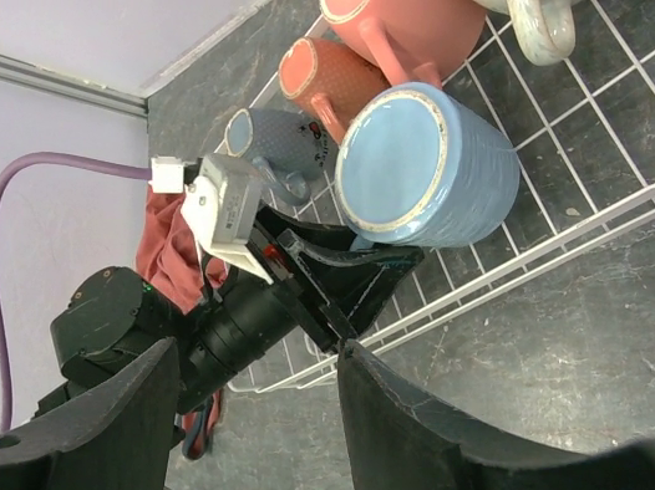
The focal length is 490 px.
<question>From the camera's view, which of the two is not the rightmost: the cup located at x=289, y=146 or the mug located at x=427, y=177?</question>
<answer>the cup</answer>
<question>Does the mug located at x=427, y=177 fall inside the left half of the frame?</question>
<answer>no</answer>
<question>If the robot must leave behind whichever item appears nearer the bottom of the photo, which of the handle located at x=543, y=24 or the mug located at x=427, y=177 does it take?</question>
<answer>the handle</answer>
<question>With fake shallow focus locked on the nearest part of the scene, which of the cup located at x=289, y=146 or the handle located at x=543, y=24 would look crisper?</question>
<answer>the handle</answer>
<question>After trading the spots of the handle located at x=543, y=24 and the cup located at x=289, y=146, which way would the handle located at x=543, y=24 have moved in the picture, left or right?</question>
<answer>left</answer>
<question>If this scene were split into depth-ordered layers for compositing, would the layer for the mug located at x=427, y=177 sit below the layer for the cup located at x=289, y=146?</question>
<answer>no</answer>
